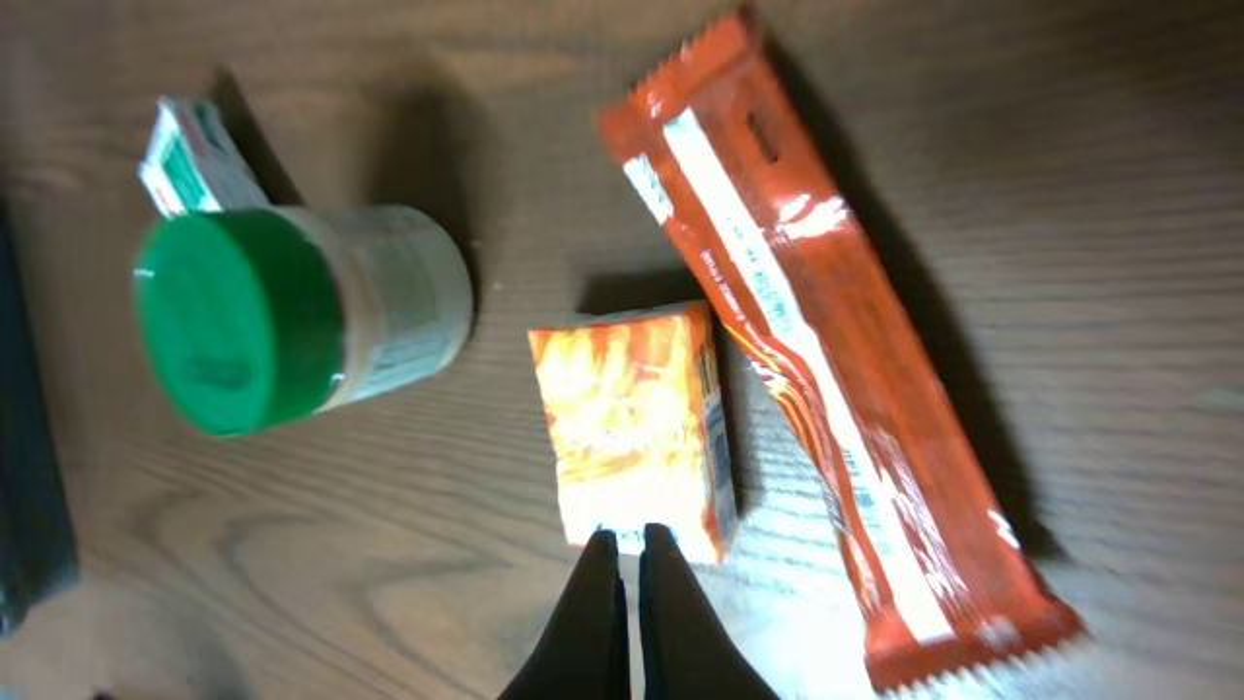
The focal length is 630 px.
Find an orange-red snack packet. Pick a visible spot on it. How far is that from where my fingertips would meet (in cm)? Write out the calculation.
Where the fingertips would meet: at (615, 579), depth: about 9.5 cm
Orange-red snack packet: at (706, 137), depth: about 16.3 cm
Forward = object depth - fingertip depth = 16.3 - 9.5 = 6.8 cm
Right of the fingertips: about 2.3 cm
Down from the fingertips: about -8.9 cm
Distance = sqrt(forward^2 + right^2 + down^2) = sqrt(6.8^2 + 2.3^2 + (-8.9)^2) = 11.4 cm
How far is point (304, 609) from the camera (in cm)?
33.6
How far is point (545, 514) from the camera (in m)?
0.239
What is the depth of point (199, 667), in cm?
41.1
